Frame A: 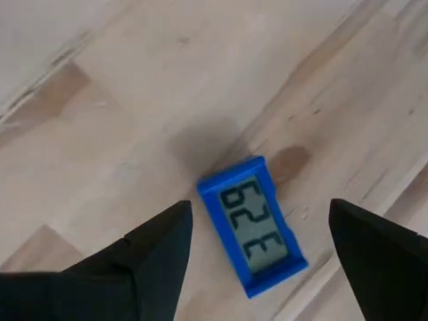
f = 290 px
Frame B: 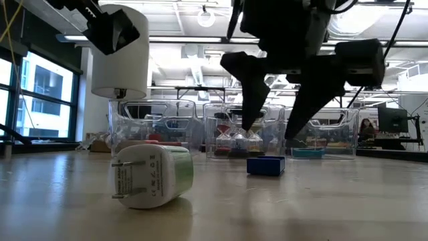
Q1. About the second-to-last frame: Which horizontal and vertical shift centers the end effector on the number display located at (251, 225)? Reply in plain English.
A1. Aiming the tool tip at the number display located at (251, 225) without moving forward requires 0.4 cm left and 2.4 cm down.

